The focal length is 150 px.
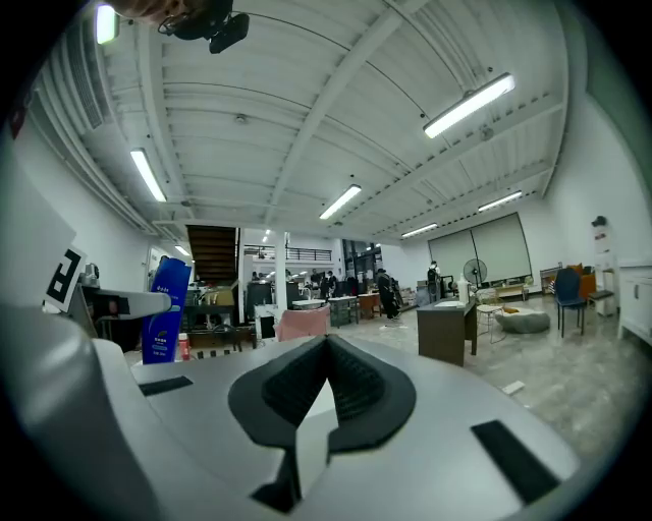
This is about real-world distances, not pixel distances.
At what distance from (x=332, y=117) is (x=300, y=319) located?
7.780ft

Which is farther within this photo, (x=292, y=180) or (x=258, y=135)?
(x=292, y=180)

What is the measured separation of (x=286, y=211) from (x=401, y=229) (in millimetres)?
3665

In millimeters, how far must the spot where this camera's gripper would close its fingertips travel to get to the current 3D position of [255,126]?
2236

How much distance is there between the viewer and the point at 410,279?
5601mm

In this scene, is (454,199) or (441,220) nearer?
(454,199)

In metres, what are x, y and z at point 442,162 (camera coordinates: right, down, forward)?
(1.771, -1.480, 1.828)

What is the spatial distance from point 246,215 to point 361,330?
4007 mm

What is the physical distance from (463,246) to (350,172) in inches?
182.61

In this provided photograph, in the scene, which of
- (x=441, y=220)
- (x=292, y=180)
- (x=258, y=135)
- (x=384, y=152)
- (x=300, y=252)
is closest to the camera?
(x=258, y=135)

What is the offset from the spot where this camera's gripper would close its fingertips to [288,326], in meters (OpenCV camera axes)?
(-0.451, 0.747, 1.577)

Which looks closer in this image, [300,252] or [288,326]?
[288,326]

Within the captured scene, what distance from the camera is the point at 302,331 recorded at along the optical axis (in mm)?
1706

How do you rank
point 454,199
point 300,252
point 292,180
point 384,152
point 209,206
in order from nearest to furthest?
1. point 384,152
2. point 292,180
3. point 209,206
4. point 454,199
5. point 300,252

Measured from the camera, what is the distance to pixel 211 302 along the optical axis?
2680 millimetres

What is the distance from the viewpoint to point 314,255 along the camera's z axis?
574.6 cm

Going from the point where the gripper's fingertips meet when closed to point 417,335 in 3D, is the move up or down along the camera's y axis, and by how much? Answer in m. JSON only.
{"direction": "down", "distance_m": 1.466}

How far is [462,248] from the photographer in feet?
13.851

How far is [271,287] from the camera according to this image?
373.5cm

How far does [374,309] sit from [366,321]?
0.710 m

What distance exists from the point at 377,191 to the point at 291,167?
182.9 cm

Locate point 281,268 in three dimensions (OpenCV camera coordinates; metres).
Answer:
(-1.135, 0.254, 3.674)

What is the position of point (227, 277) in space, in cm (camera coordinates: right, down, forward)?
(-321.7, 62.8, 441.4)

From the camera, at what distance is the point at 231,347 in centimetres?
250.5

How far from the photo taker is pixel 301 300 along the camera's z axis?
4.034 m

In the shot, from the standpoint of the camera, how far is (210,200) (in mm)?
2649

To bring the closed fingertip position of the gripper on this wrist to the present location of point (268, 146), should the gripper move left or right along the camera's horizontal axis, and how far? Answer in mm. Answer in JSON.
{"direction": "left", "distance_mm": 792}
